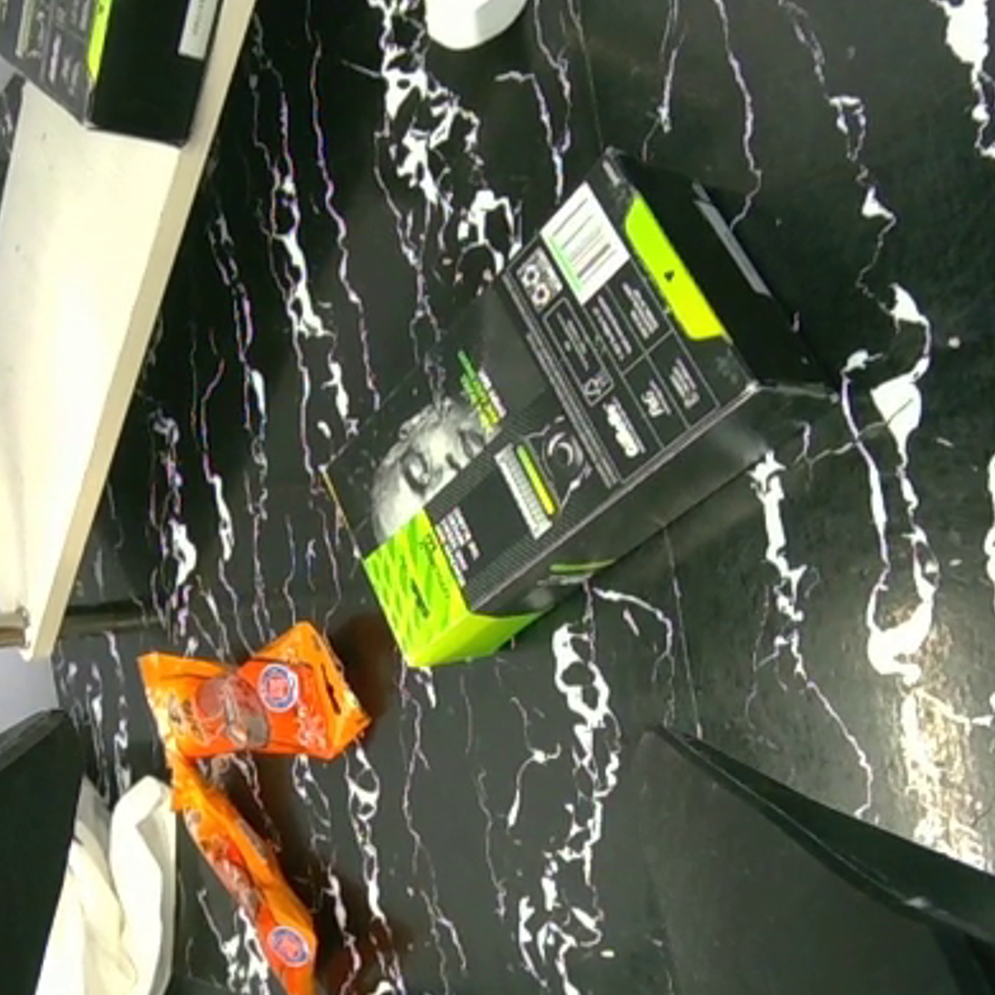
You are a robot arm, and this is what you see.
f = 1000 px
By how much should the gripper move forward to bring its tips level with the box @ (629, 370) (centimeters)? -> I'd say 18.4 centimeters.
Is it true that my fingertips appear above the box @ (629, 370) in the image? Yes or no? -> No.
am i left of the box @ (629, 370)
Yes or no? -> yes
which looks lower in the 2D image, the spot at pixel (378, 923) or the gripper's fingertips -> The spot at pixel (378, 923) is lower in the 2D image.
